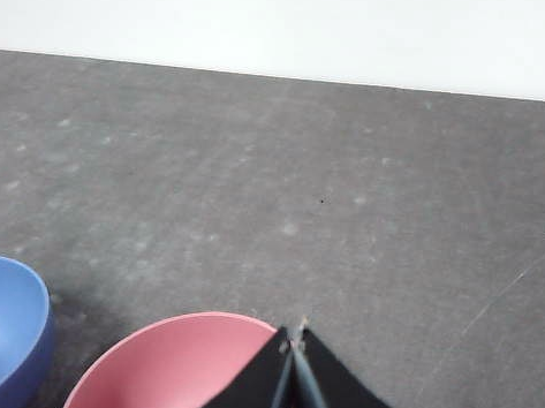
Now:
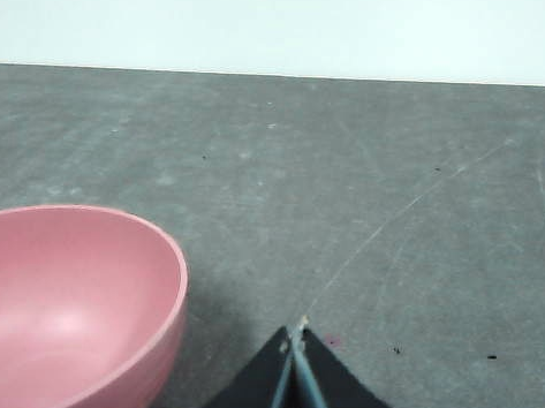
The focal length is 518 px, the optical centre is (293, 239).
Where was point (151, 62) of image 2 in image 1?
[271, 68]
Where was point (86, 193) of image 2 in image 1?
[223, 240]
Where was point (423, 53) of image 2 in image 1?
out of view
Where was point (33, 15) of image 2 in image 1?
[166, 21]
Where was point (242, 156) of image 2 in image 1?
[357, 201]
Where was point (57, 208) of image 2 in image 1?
[219, 314]
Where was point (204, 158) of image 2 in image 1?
[322, 202]
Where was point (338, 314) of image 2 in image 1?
[441, 406]
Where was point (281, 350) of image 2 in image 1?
on the gripper
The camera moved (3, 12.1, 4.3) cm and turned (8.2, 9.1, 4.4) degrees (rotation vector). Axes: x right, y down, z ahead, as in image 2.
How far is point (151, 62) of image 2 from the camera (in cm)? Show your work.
Same point in image 1: (271, 68)
Lens distortion: small
With the camera's turn undone = (271, 68) rotated by (-8.2, -9.1, -4.4) degrees = (179, 150)
Shift in y = 150 - 62 = 88 px
Pixels from centre = 150 - 239 = -89 px
Depth = (focal length * move down - pixels from centre * move ahead) / shift = (518 * 12.1 - (-89) * 4.3) / 88 = (6267.8 - (-382.7)) / 88 = 6650.5 / 88 = 75.6 cm
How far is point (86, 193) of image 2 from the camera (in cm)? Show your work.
Same point in image 1: (223, 240)
Lens distortion: small
With the camera's turn undone = (223, 240) rotated by (-8.2, -9.1, -4.4) degrees = (138, 325)
Shift in y = 325 - 193 = 132 px
Pixels from centre = 325 - 239 = 86 px
Depth = (focal length * move down - pixels from centre * move ahead) / shift = (518 * 12.1 - 86 * 4.3) / 132 = (6267.8 - 369.8) / 132 = 5898 / 132 = 44.7 cm
